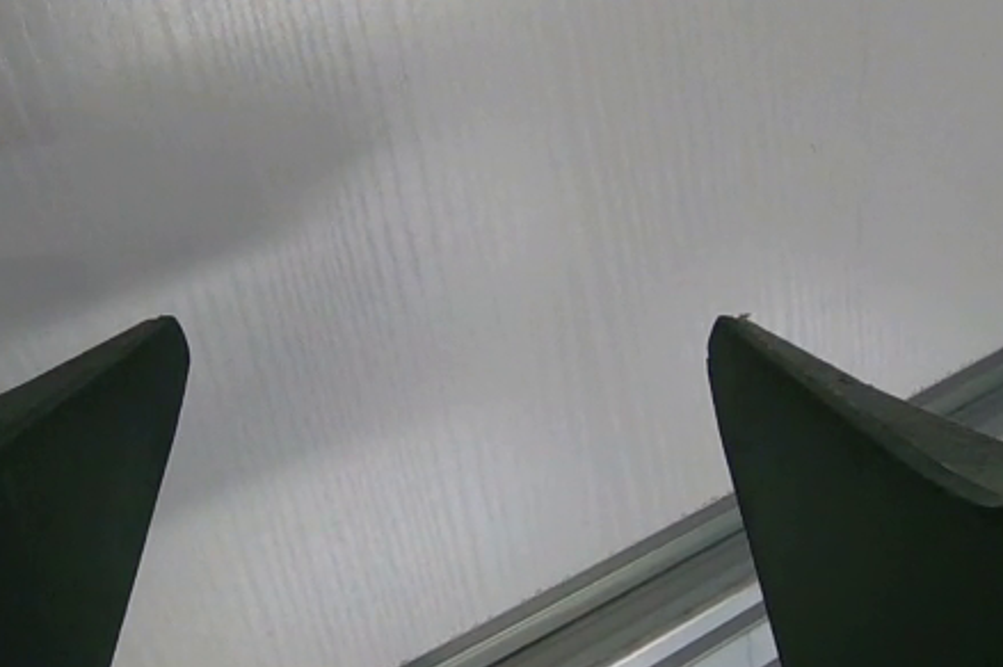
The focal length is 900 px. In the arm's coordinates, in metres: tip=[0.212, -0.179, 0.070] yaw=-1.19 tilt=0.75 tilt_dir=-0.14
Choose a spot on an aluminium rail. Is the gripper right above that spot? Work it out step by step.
Aluminium rail: at (681, 613)
Going straight down, the gripper lands at: (331, 247)
Gap right in the image ≈ 0.116 m
Gap up in the image ≈ -0.139 m
Image right, in the arm's axes = (cos(yaw), sin(yaw)) = (cos(-1.19), sin(-1.19)) = (0.372, -0.928)
Image up, in the arm's axes = (-sin(yaw), cos(yaw)) = (0.928, 0.372)
Move = gap right · image right + gap up · image up = 0.116 · (0.372, -0.928) + (-0.139) · (0.928, 0.372) = (-0.086, -0.159) m
Target = tip + move = (0.212, -0.179) + (-0.086, -0.159) = (0.126, -0.338) m
Distance to move = √((-0.086)² + (-0.159)²) = 0.181 m
Lined up (within 0.02 m)? 0.181 ≥ 0.02, so no
